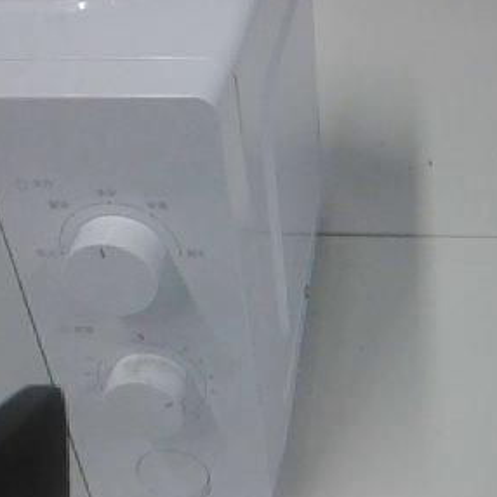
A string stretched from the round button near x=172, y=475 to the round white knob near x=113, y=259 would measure 14.4 cm.
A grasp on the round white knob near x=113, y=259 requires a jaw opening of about 3.4 cm.
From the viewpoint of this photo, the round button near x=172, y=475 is 41.7 cm away.
